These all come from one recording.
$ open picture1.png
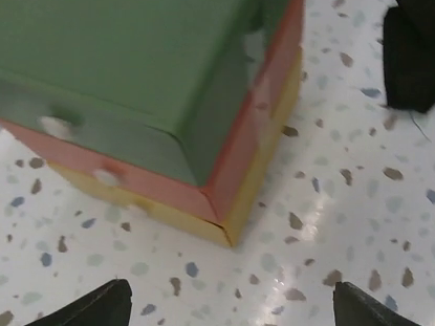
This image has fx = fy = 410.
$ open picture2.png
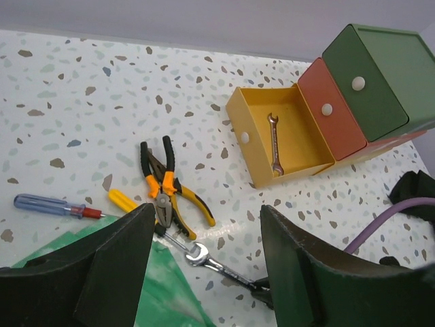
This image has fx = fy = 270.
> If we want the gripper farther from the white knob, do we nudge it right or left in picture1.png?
right
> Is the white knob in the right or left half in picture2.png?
right
